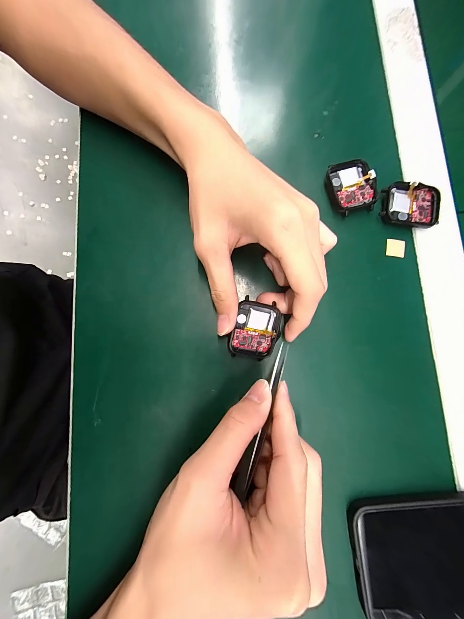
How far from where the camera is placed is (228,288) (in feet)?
0.569

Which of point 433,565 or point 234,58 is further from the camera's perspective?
point 234,58

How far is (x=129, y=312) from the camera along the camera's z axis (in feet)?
0.717

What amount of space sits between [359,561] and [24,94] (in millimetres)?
1861

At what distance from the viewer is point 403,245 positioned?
0.208m

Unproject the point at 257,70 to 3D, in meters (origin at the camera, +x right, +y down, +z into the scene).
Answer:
(0.072, -0.667, 0.668)

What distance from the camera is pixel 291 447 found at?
135 millimetres

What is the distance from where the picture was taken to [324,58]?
0.590m

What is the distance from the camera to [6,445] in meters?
0.268

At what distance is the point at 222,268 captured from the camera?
0.170 metres

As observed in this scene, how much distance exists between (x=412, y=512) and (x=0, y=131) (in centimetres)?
175.2

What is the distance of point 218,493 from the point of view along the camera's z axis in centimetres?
12.8

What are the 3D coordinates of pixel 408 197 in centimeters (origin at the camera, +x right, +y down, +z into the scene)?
(15.3, -9.7, 20.7)

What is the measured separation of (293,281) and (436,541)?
21.4 centimetres

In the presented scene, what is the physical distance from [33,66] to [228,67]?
669 mm

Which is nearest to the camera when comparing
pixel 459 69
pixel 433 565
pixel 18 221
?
pixel 433 565

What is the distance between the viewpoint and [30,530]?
32.53 inches

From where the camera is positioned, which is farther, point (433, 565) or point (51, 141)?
point (51, 141)

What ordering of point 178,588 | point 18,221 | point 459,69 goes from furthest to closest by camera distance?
point 18,221
point 459,69
point 178,588

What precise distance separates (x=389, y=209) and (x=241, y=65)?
30.25 inches

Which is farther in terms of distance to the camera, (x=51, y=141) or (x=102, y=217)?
(x=51, y=141)

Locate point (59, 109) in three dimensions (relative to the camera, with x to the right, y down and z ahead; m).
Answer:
(-0.800, -0.926, 1.108)

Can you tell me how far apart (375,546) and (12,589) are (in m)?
1.283
